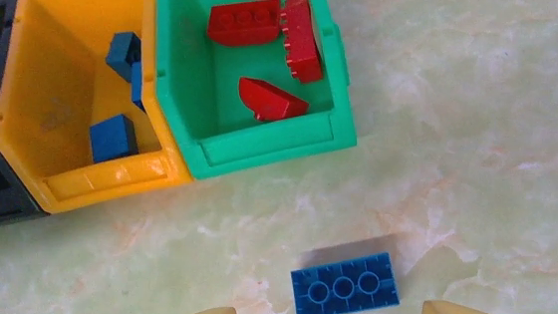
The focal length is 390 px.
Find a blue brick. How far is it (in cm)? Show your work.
Location: (125, 52)
Edges: (116, 71), (133, 33)
Apparent span = √((133 - 116)² + (71 - 33)²) = 42 px
Real span ≈ 3.6 cm
Depth = focal length × real span / apparent span = 390 × 3.6 / 42 = 33.4 cm
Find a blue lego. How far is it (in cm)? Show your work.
Location: (355, 284)
Edges: (294, 296), (393, 278)
Apparent span = √((393 - 294)² + (296 - 278)²) = 101 px
Real span ≈ 6.4 cm
Depth = focal length × real span / apparent span = 390 × 6.4 / 101 = 24.7 cm
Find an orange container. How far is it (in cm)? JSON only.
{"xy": [61, 89], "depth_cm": 32.1}
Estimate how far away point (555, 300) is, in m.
0.237
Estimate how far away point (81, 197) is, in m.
0.287
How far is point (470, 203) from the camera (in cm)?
26.7
